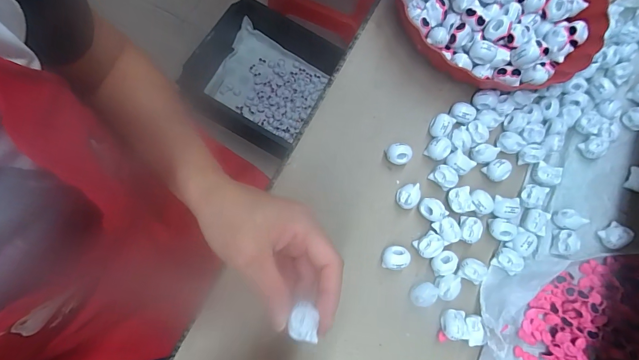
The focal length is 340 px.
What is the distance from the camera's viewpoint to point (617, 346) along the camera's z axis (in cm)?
31.1

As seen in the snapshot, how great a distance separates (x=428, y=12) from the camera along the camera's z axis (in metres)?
0.357

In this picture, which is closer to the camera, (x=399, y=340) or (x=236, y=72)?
(x=399, y=340)

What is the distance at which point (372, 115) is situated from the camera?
366 millimetres

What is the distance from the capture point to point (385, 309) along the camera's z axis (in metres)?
0.323

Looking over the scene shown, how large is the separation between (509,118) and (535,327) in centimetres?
21.2

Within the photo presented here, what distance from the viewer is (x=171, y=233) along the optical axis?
36.0 cm

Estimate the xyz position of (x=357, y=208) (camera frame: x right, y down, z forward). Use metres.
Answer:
(0.040, 0.029, 0.347)

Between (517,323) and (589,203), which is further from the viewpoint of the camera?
(589,203)

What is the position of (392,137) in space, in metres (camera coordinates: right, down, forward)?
(0.078, -0.045, 0.363)

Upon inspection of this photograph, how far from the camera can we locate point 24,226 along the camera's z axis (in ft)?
0.655

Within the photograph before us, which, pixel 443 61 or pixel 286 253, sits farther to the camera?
pixel 443 61

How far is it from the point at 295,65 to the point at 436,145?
0.867 metres

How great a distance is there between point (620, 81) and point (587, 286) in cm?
23.8

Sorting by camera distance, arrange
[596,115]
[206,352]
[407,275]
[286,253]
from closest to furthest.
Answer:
[286,253] → [206,352] → [407,275] → [596,115]

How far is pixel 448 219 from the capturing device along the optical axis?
0.334 metres

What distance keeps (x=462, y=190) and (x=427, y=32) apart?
0.168 m

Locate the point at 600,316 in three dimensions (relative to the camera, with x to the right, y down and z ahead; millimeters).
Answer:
(263, 127, 320)

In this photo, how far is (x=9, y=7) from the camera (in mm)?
176

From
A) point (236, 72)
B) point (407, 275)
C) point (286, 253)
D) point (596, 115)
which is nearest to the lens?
point (286, 253)

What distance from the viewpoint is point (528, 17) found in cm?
37.3

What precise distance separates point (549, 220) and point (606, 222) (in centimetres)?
6.1

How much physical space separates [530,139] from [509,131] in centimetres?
2.3
